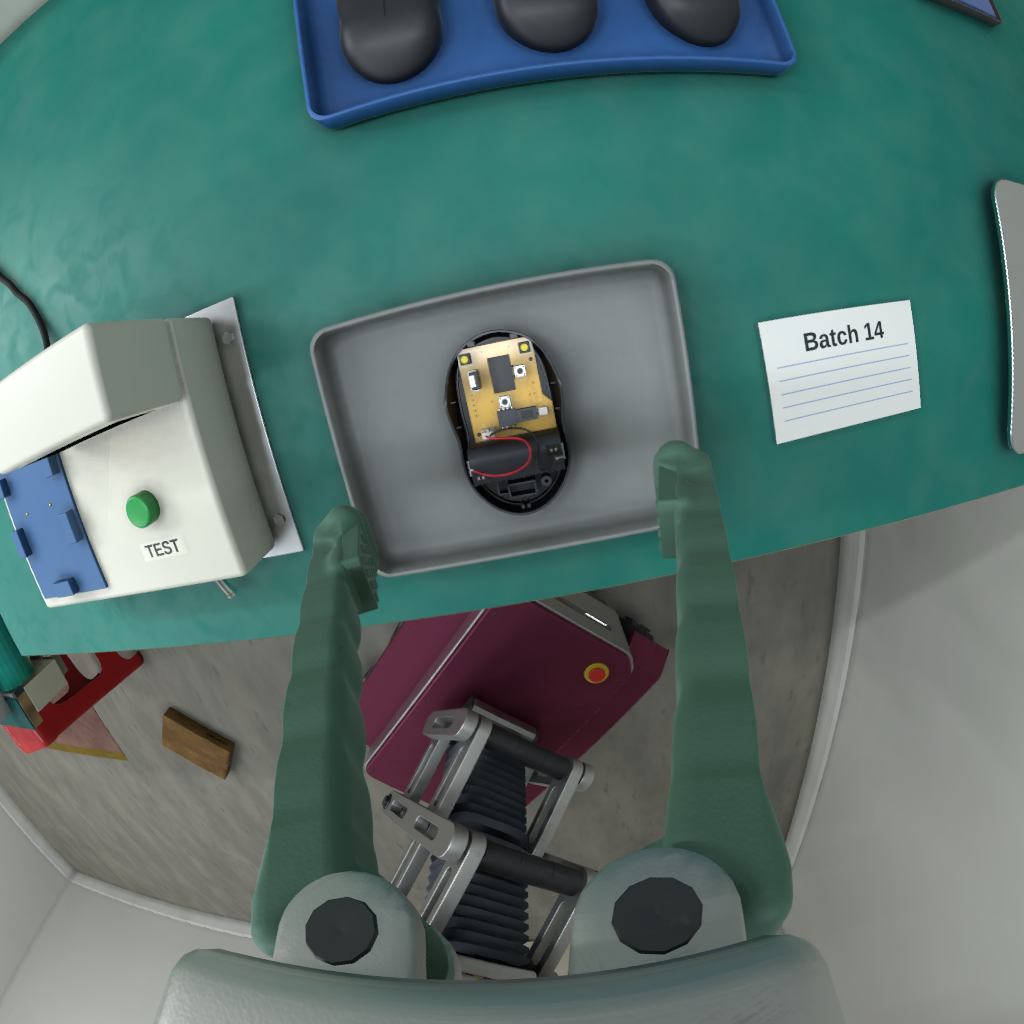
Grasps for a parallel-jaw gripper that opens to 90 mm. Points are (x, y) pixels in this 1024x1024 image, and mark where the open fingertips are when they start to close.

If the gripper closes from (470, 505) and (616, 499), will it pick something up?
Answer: No

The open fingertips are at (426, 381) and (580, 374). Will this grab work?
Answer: Yes

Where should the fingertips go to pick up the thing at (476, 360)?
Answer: [[435, 434], [582, 411]]

